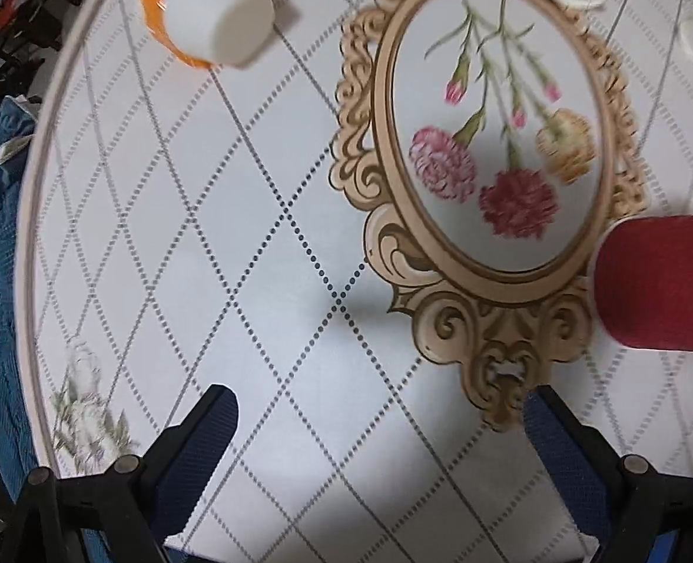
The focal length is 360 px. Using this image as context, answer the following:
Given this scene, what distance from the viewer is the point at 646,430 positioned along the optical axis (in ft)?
0.61

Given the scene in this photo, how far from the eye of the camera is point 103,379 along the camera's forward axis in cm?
23.7

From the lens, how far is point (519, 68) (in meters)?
0.21

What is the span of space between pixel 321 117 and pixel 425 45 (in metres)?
0.10

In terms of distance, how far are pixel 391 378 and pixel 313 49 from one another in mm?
242

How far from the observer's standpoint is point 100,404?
0.24 meters

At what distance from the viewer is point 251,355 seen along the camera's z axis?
0.23 metres

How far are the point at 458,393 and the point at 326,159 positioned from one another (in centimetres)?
17.1

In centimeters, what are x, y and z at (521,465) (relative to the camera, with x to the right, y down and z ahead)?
(11.4, 12.3, 19.7)

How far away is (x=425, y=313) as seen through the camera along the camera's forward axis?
0.697 ft

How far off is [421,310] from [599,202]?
0.14 m

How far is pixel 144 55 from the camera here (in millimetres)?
252

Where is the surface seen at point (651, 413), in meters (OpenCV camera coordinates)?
(0.228, 0.101, 0.186)

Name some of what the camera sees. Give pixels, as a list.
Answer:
- red cup [665,285]
- orange-and-white cup [206,14]

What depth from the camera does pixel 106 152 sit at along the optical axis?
0.25 metres
